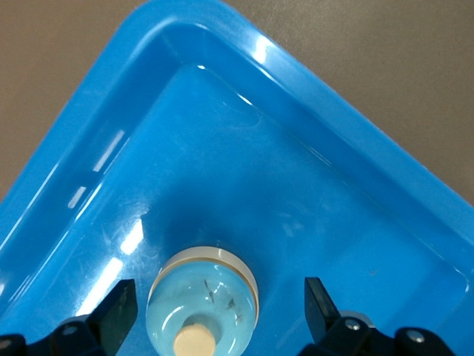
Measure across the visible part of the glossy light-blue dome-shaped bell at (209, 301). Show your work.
True span ≈ 5.8 cm
Opposite edges: (149, 301), (257, 301)
Span in the image = 257 - 149 = 108 px
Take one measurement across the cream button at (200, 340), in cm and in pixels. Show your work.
True span ≈ 1.8 cm
Opposite edges: (175, 340), (214, 340)
Span in the image = 214 - 175 = 39 px
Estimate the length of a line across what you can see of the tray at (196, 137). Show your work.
True span ≈ 19.8 cm
Opposite edges: (19, 177), (435, 177)
Span in the image = 435 - 19 = 416 px
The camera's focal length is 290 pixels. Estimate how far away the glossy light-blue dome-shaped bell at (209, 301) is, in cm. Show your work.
Depth = focal length · true span / span in the image = 290 · 5.8 / 108 = 15.6 cm
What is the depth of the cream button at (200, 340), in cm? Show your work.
Depth = focal length · true span / span in the image = 290 · 1.8 / 39 = 13.4 cm
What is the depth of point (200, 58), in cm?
15.0
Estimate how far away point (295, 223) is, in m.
0.171
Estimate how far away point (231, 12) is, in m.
0.128
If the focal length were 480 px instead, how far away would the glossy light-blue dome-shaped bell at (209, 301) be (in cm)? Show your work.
Depth = focal length · true span / span in the image = 480 · 5.8 / 108 = 25.8 cm
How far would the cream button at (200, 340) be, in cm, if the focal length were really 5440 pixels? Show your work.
Depth = focal length · true span / span in the image = 5440 · 1.8 / 39 = 251.1 cm
